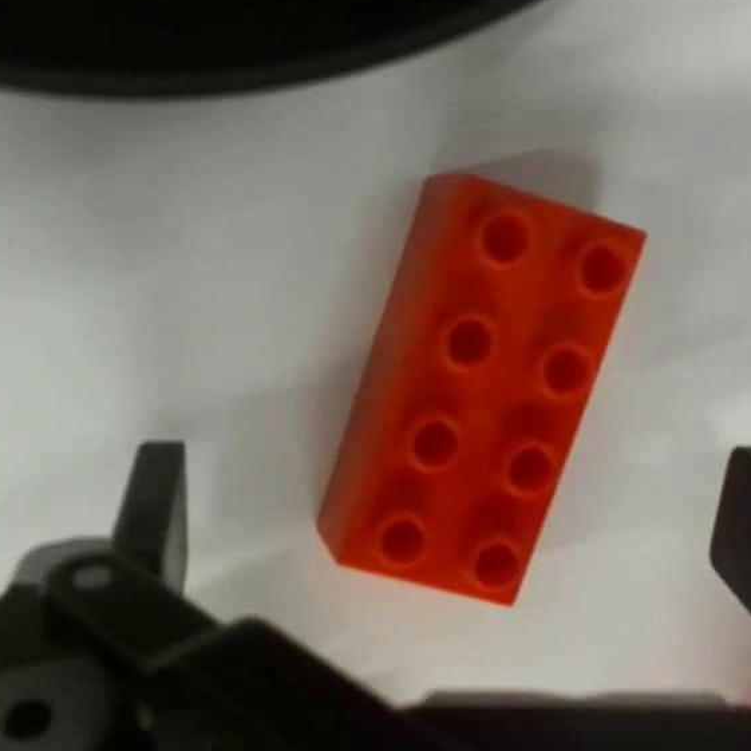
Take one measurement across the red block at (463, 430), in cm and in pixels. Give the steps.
True size ≈ 6.2 cm
Edge pixels: (414, 581), (539, 198)
Size in pixels = √((539 - 414)² + (581 - 198)²) = 403 px
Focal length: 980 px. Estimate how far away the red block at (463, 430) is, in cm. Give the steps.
Depth = focal length · true size / size in pixels = 980 · 6.2 / 403 = 15.1 cm
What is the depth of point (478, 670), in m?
0.18
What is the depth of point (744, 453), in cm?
15.3
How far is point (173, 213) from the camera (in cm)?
15.9
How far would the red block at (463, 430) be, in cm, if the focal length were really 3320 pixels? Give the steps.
Depth = focal length · true size / size in pixels = 3320 · 6.2 / 403 = 51.1 cm
